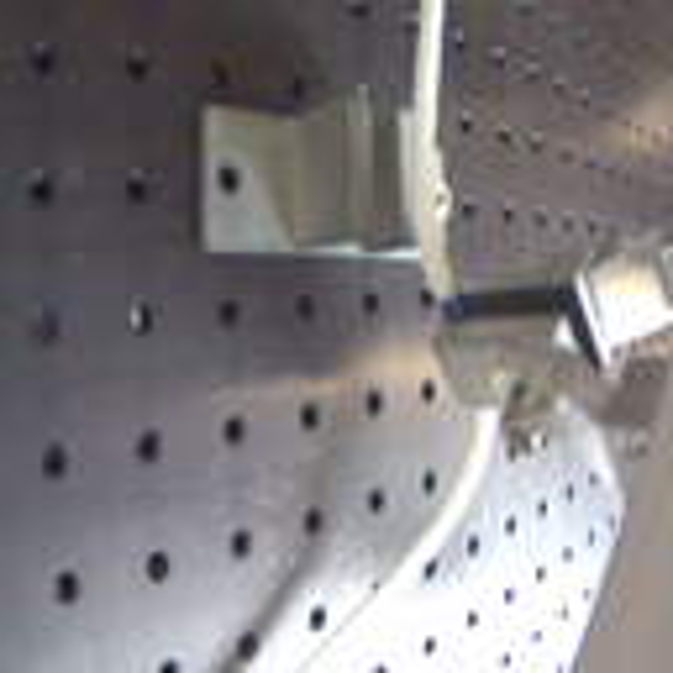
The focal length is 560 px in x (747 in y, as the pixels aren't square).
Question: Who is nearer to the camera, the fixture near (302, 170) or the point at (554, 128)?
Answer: the fixture near (302, 170)

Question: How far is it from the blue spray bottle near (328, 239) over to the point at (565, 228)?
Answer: There isn't a blue spray bottle in this view.

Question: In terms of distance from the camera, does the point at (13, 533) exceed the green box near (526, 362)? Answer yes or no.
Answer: I can't find the green box in this picture.

